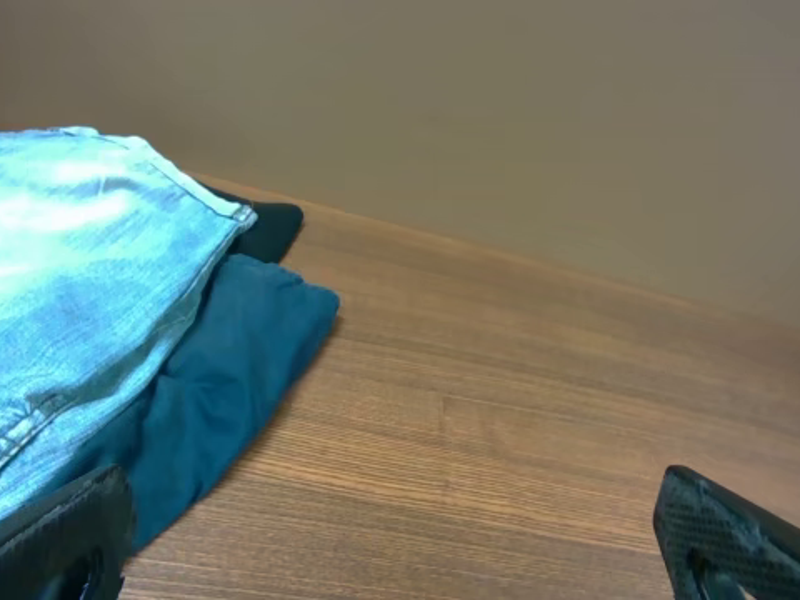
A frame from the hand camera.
Operator: Left/right offset of the blue garment at [240, 375] with respect to the end effector? Answer in a sentence.
Robot: The off-center distance of the blue garment at [240, 375] from the gripper centerline is 9.4 centimeters left.
Operator: Does reaching the denim at [15, 317] mean moving the hand left or right? Answer in a sentence.
Robot: To grasp the denim at [15, 317], the jaws have to slide left.
Operator: How far should the end effector advance along its axis to be level with the blue garment at [240, 375]? Answer in a sentence.
Robot: The forward offset of the blue garment at [240, 375] from the gripper's fingertips along the gripper's axis is 20.0 centimeters.
Operator: How much more must the gripper move forward for its fingers to be level with the denim at [15, 317]? Answer in a sentence.
Robot: Depth-wise, along the approach, the denim at [15, 317] lies in front of the fingers by 17.3 centimeters.
